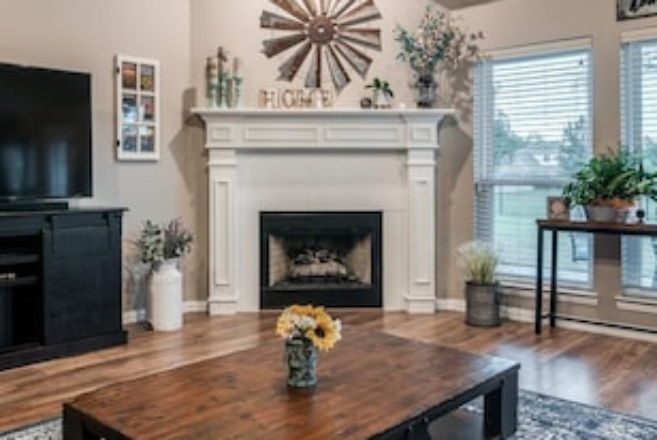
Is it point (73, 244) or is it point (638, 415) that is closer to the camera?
point (638, 415)

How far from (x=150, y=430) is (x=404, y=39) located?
4.06 m

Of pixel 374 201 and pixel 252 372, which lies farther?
pixel 374 201

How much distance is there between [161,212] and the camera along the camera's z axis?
16.0 feet

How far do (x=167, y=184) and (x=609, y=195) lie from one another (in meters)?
3.22

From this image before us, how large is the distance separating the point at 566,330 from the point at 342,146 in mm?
2155

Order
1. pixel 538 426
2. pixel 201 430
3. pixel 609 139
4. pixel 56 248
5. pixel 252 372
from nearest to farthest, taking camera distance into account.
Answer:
pixel 201 430
pixel 252 372
pixel 538 426
pixel 56 248
pixel 609 139

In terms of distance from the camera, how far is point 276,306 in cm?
513

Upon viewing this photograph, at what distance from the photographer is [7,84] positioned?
3.68 metres

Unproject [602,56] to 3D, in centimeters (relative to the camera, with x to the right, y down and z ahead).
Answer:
(196, -119, 465)

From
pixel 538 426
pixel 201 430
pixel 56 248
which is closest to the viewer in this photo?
pixel 201 430

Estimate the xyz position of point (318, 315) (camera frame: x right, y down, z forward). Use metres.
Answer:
(-0.04, 0.31, 2.14)

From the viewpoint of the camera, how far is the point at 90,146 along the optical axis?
13.7ft

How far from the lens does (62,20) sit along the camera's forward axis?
4177 mm

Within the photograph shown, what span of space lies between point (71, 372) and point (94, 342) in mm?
436

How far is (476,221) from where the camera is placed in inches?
207

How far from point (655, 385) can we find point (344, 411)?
2.38m

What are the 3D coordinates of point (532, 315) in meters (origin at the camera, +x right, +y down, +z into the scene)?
(1.55, 0.72, 5.06)

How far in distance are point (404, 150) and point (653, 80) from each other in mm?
1812

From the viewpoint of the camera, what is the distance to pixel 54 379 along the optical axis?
3.43 metres

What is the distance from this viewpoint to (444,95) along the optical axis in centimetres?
530

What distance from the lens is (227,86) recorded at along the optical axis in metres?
4.94

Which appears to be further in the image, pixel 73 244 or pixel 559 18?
pixel 559 18
